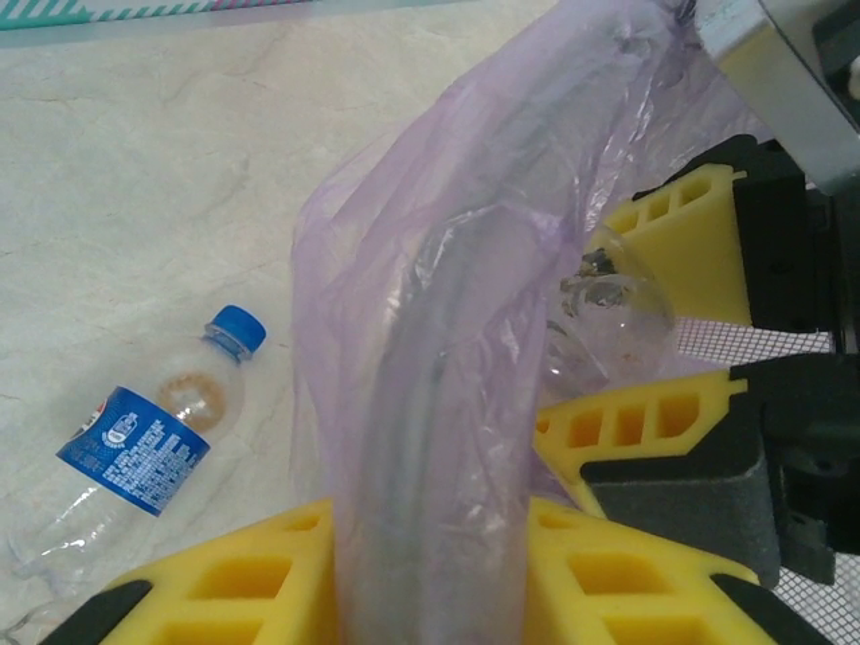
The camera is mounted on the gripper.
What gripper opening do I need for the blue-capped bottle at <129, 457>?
0.054 m.
